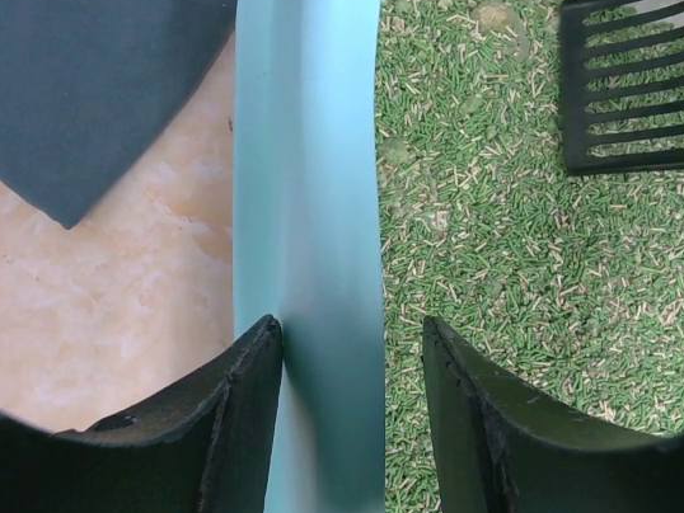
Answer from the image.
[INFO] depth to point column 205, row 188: 0.268m
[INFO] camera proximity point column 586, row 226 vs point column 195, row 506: Point column 195, row 506
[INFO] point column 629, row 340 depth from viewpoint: 0.260m
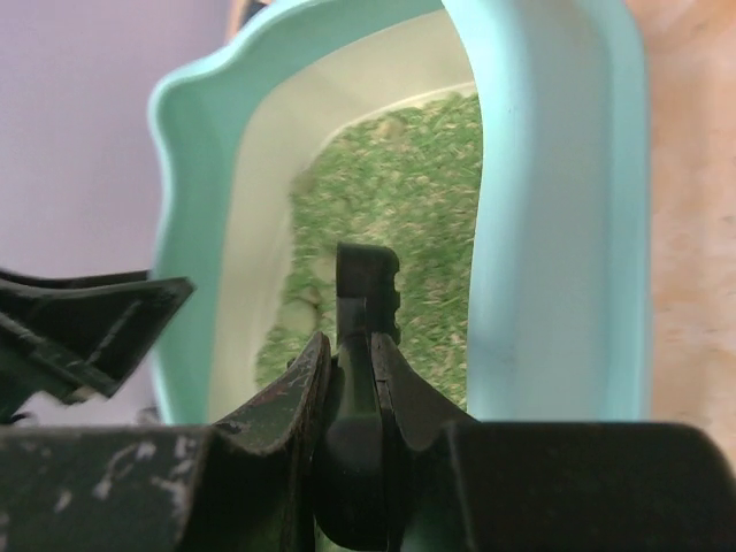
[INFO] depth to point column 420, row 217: 0.358m
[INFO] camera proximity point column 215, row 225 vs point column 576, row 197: Point column 576, row 197
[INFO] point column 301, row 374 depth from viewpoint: 0.104m
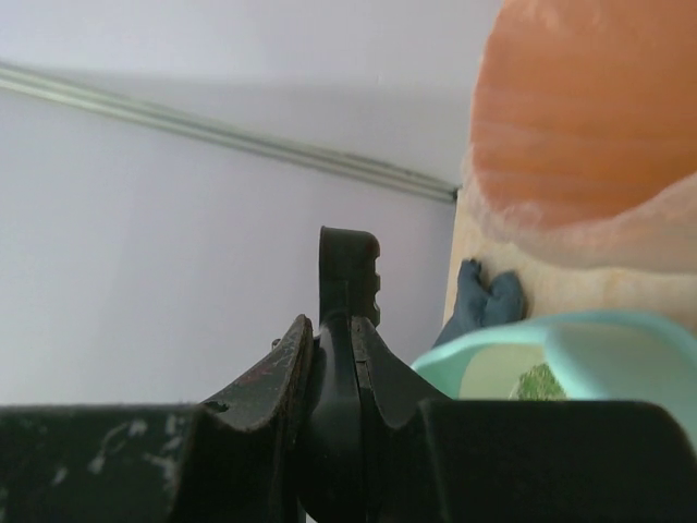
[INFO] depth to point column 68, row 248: 0.694m
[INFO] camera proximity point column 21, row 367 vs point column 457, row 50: Point column 457, row 50
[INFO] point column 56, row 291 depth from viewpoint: 0.681m
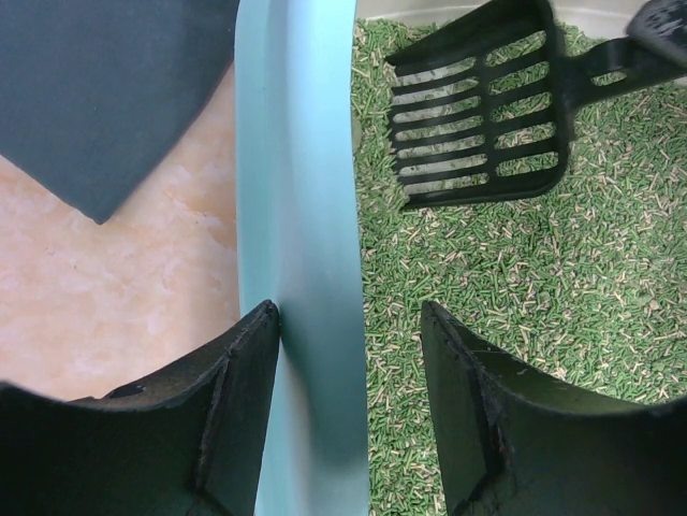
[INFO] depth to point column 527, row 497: 0.066m
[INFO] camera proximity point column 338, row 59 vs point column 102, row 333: Point column 338, row 59
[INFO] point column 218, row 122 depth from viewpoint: 0.260m
